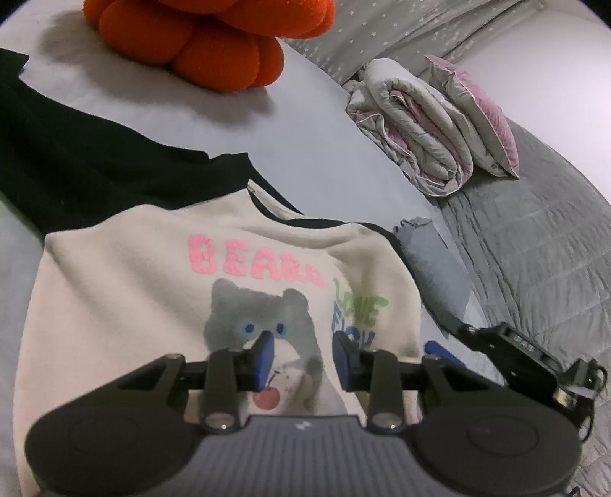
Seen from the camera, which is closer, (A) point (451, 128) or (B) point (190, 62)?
(B) point (190, 62)

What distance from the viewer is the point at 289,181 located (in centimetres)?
33.0

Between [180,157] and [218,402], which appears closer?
[218,402]

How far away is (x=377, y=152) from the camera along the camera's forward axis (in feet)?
2.571

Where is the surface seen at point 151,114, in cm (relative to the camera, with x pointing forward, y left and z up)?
(22.1, 14.5, 15.2)

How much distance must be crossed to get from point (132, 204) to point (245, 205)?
9.8cm

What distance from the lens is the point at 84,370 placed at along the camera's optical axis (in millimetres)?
104

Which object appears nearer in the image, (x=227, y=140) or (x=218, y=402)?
(x=218, y=402)

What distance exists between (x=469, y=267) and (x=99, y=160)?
917mm

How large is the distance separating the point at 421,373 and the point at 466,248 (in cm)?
90.7

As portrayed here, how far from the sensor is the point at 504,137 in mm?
737

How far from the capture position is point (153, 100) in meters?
0.232

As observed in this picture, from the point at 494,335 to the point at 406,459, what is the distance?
0.200 metres

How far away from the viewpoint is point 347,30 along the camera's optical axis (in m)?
1.534

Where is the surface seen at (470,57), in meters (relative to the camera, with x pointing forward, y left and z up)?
(1.512, -1.342, 1.696)

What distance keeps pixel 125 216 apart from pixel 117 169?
2.13 inches

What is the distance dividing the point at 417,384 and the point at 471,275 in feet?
2.700

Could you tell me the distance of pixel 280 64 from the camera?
1.259 ft

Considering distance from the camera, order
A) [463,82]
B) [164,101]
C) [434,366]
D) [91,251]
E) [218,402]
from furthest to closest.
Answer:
[463,82] > [164,101] > [91,251] > [434,366] > [218,402]

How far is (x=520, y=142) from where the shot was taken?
2.929ft

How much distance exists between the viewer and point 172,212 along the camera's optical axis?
0.167 metres

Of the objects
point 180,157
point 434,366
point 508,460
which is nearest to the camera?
point 508,460

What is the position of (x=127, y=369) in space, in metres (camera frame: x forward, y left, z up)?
(0.119, 0.087, -0.049)
